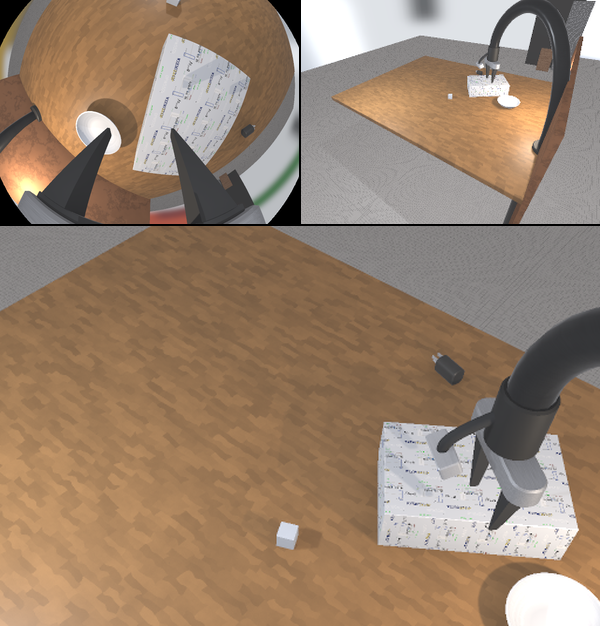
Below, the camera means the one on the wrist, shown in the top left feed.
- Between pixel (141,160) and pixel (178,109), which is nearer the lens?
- Pixel (178,109) is closest.
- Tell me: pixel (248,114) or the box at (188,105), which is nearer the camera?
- It's the box at (188,105).
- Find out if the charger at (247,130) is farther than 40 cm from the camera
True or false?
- false
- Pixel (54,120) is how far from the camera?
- Roughly 24.8 cm from the viewpoint.
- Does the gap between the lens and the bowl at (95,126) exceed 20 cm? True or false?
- true
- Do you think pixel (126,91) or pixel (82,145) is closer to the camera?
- Should be pixel (126,91).
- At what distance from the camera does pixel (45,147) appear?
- Maybe 21.6 cm.
